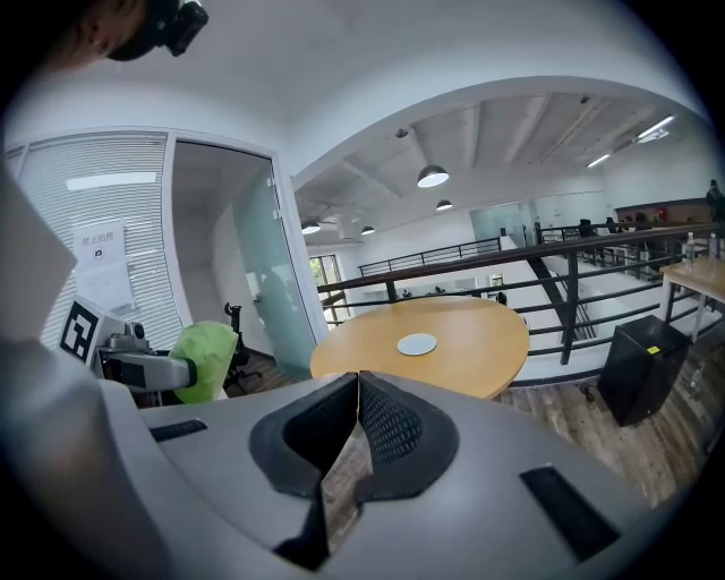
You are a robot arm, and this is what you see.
(1) Let me know the depth of the surface at x=488, y=185. Report lengths in feet. Digits only.
Solution: 15.5
(2) I'm trying to tell which is farther from the camera, the surface at x=478, y=352 or the surface at x=477, y=252.
Solution: surface at x=477, y=252
(3) Work out how far the small white dish is from the camera's viewpoint. Report lengths in feet. Digits only. If something is missing from the image, reply 'not visible'.
Solution: 2.1
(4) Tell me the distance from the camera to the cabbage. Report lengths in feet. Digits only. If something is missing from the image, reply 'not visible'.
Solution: not visible
